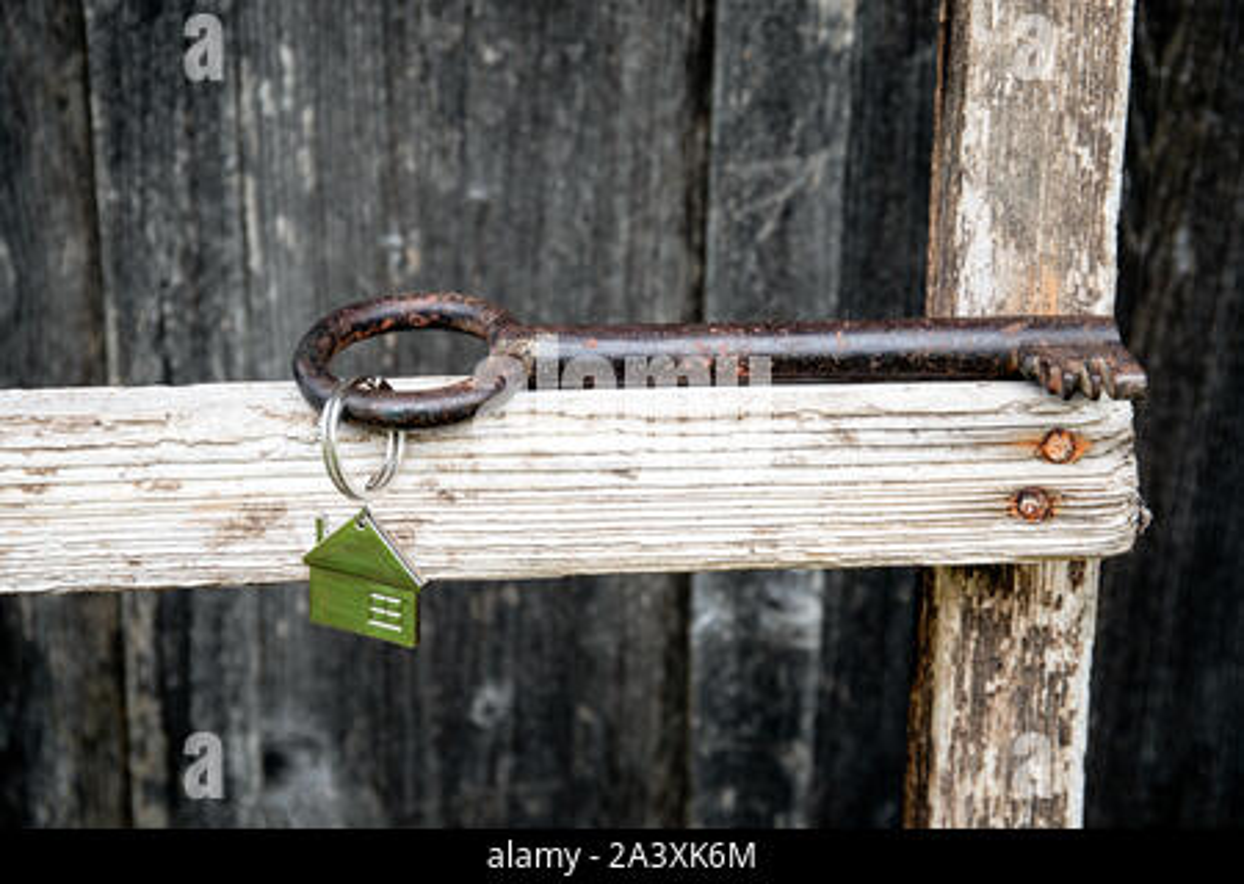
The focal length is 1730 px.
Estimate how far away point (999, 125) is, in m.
0.444
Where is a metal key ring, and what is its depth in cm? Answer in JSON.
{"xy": [333, 443], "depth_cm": 40.9}
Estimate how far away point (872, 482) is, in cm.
43.1
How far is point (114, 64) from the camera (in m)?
0.573
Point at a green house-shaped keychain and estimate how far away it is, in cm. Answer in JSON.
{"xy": [363, 584], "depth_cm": 42.4}
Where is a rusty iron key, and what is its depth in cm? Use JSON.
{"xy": [717, 343], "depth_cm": 43.2}
